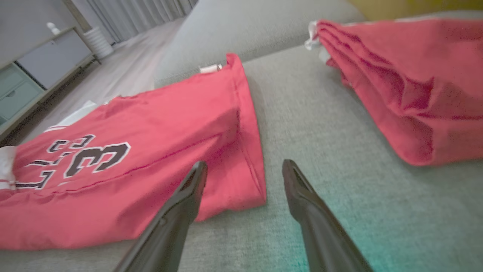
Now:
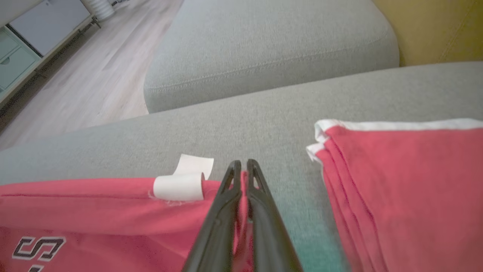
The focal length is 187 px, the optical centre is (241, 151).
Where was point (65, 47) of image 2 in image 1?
[67, 82]
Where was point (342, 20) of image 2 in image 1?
[320, 9]
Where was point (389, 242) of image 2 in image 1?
[372, 43]
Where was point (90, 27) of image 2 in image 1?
[91, 64]
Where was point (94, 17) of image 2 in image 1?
[95, 55]
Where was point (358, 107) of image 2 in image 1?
hidden
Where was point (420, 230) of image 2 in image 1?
[392, 41]
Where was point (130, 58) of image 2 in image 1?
[131, 84]
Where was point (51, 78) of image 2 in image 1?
[54, 109]
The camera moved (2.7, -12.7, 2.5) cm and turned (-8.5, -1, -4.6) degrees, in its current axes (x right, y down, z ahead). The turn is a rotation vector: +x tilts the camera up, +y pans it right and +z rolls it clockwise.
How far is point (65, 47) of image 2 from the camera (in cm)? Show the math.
In image 1: (67, 82)
Lens distortion: too large to triangulate
Estimated depth ≈ 218.2 cm
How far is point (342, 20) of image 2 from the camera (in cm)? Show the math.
In image 1: (320, 9)
Lens distortion: small
Corrected for the turn = (320, 9) rotated by (8.5, 1, 4.6) degrees = (349, -34)
Disparity in y = -34 − 20 = -54 px
Pixels from centre = -34 − 151 = -185 px
Depth = (focal length × move down − pixels from centre × move ahead) / disparity = (187 × (-12.7) − (-185) × 2.5) / (-54) = (-2374.9 − (-462.5)) / (-54) = -1912.4 / (-54) = 35.4 cm
